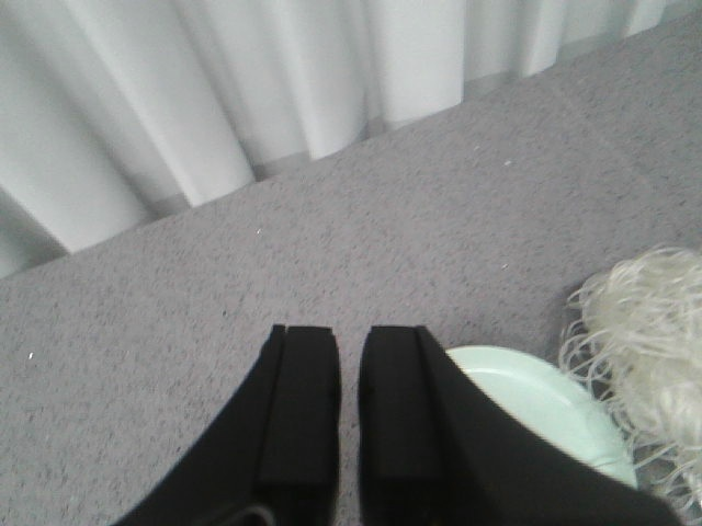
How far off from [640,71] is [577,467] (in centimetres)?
62.9

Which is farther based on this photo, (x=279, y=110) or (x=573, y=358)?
(x=279, y=110)

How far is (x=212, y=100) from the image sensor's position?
0.492m

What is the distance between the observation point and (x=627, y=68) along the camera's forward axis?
59.3 cm

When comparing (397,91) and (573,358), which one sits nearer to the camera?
(573,358)

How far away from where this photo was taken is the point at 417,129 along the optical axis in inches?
23.03

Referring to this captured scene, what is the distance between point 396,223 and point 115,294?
27.9cm

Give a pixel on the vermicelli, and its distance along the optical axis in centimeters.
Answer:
[647, 318], 39.6 centimeters

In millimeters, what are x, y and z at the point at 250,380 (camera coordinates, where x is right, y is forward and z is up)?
(-17, 91, -24)

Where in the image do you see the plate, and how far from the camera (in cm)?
[527, 396], 40.9 cm

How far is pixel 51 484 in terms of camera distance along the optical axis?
0.430m

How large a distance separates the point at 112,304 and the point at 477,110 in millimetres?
424

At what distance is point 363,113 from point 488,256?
0.718 feet

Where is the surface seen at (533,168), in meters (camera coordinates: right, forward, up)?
(0.180, 0.536, 0.070)

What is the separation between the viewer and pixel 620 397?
395mm

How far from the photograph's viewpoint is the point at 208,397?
1.482 feet

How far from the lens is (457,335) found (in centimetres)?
44.9

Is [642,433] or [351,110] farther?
[351,110]

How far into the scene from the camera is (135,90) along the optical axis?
0.431 metres
